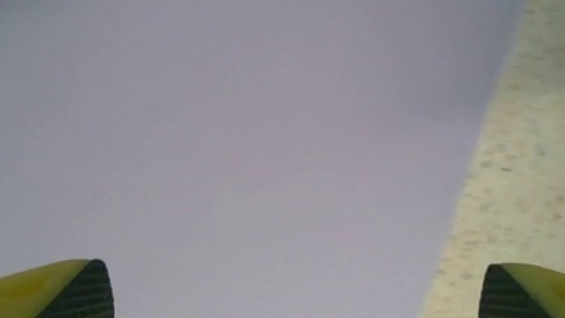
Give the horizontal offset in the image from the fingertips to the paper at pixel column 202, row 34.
I'd say 1.1 inches left.
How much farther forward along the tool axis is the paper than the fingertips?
It's 3.5 inches.
